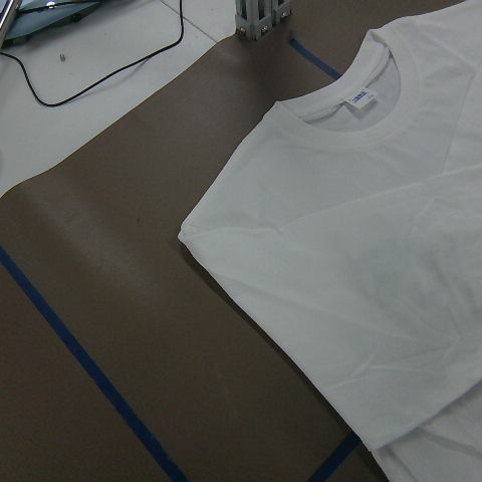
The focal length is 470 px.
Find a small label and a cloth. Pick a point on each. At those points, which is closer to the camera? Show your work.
Small label: at (365, 95), depth: about 52.0 cm
Cloth: at (390, 223), depth: about 45.2 cm
Depths: 45.2 < 52.0
Closer to the camera: cloth
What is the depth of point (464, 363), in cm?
39.1
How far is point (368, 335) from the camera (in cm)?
40.7
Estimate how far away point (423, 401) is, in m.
0.380
